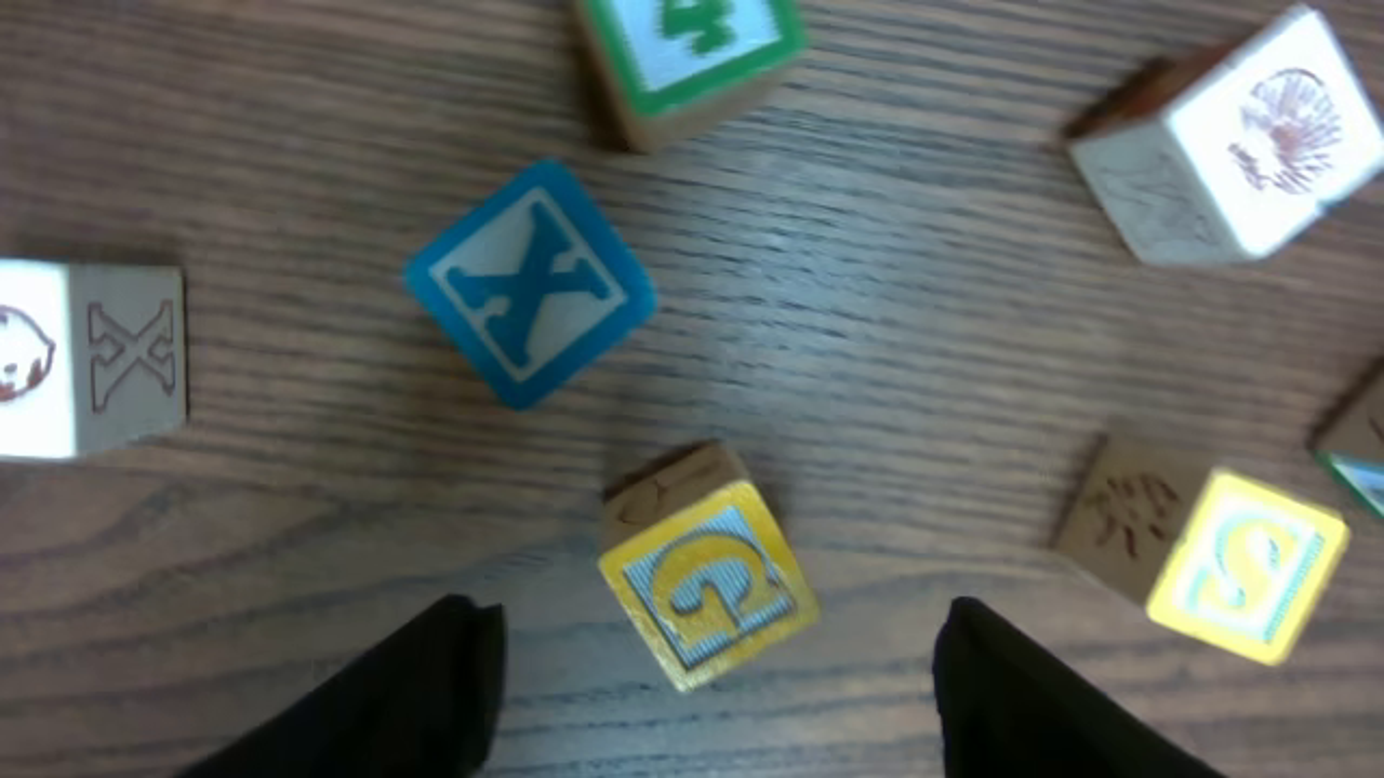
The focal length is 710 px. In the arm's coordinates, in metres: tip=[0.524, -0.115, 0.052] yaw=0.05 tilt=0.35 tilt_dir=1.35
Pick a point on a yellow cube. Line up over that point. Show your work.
Yellow cube: pixel (699, 565)
Where the gripper would land: (674, 571)
Gap right in the image ≈ 0.005 m
Gap up in the image ≈ 0.001 m
Image right, in the arm's axes = (cos(yaw), sin(yaw)) = (cos(0.05), sin(0.05)) = (0.999, 0.050)
Image up, in the arm's axes = (-sin(yaw), cos(yaw)) = (-0.050, 0.999)
Move = gap right × image right + gap up × image up = 0.005 × (0.999, 0.050) + 0.001 × (-0.050, 0.999) = (0.005, 0.001) m
Target = tip + move = (0.524, -0.115) + (0.005, 0.001) = (0.529, -0.114) m
Length of the move = √(0.005² + 0.001²) = 0.005 m
Lined up before moving (within 0.02 m)? 0.005 < 0.02, so yes
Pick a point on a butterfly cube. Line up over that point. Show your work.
Butterfly cube: pixel (1190, 537)
Where the gripper would land: (674, 571)
Gap right in the image ≈ 0.095 m
Gap up in the image ≈ 0.004 m
Image right, in the arm's axes = (cos(yaw), sin(yaw)) = (cos(0.05), sin(0.05)) = (0.999, 0.050)
Image up, in the arm's axes = (-sin(yaw), cos(yaw)) = (-0.050, 0.999)
Move = gap right × image right + gap up × image up = 0.095 × (0.999, 0.050) + 0.004 × (-0.050, 0.999) = (0.095, 0.009) m
Target = tip + move = (0.524, -0.115) + (0.095, 0.009) = (0.619, -0.106) m
Length of the move = √(0.095² + 0.009²) = 0.095 m
Lined up before moving (within 0.02 m)? 0.095 ≥ 0.02, so no
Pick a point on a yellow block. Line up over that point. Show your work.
Yellow block: pixel (1261, 547)
Where the gripper would land: (674, 571)
Gap right in the image ≈ 0.109 m
Gap up in the image ≈ 0.002 m
Image right, in the arm's axes = (cos(yaw), sin(yaw)) = (cos(0.05), sin(0.05)) = (0.999, 0.050)
Image up, in the arm's axes = (-sin(yaw), cos(yaw)) = (-0.050, 0.999)
Move = gap right × image right + gap up × image up = 0.109 × (0.999, 0.050) + 0.002 × (-0.050, 0.999) = (0.109, 0.007) m
Target = tip + move = (0.524, -0.115) + (0.109, 0.007) = (0.633, -0.108) m
Length of the move = √(0.109² + 0.007²) = 0.109 m
Lined up before moving (within 0.02 m)? 0.109 ≥ 0.02, so no
